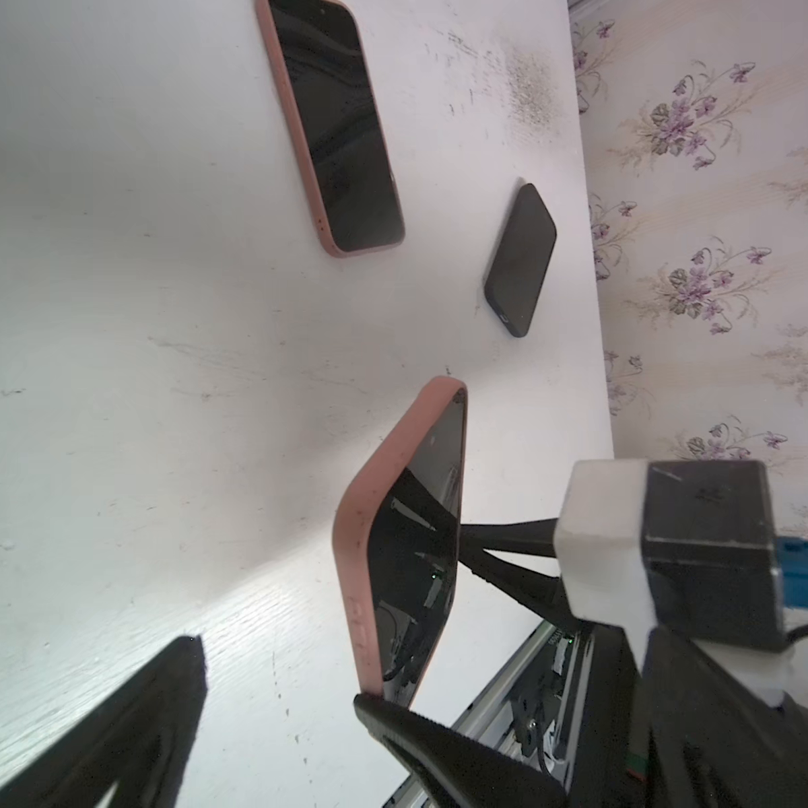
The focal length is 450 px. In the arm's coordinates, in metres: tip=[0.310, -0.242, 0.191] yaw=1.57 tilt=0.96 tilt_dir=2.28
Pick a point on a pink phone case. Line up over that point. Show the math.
Pink phone case: pixel (318, 203)
Spot straight below the gripper: (151, 539)
Error right in the image ~ 0.083 m
Error up in the image ~ 0.186 m
Image right, in the arm's axes = (cos(yaw), sin(yaw)) = (cos(1.57), sin(1.57)) = (0.001, 1.000)
Image up, in the arm's axes = (-sin(yaw), cos(yaw)) = (-1.000, 0.001)
Move = error right * image right + error up * image up = 0.083 * (0.001, 1.000) + 0.186 * (-1.000, 0.001) = (-0.186, 0.083) m
Target = tip + move = (0.310, -0.242) + (-0.186, 0.083) = (0.124, -0.159) m
Distance to move = sqrt((-0.186)**2 + 0.083**2) = 0.204 m
Lined up before moving (within 0.02 m)? 0.204 >= 0.02, so no
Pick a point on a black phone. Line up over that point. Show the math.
Black phone: pixel (516, 276)
Spot straight below the gripper: (151, 539)
Error right in the image ~ 0.320 m
Error up in the image ~ 0.203 m
Image right, in the arm's axes = (cos(yaw), sin(yaw)) = (cos(1.57), sin(1.57)) = (0.001, 1.000)
Image up, in the arm's axes = (-sin(yaw), cos(yaw)) = (-1.000, 0.001)
Move = error right * image right + error up * image up = 0.320 * (0.001, 1.000) + 0.203 * (-1.000, 0.001) = (-0.203, 0.320) m
Target = tip + move = (0.310, -0.242) + (-0.203, 0.320) = (0.107, 0.078) m
Distance to move = sqrt((-0.203)**2 + 0.320**2) = 0.379 m
Lined up before moving (within 0.02 m)? 0.379 >= 0.02, so no
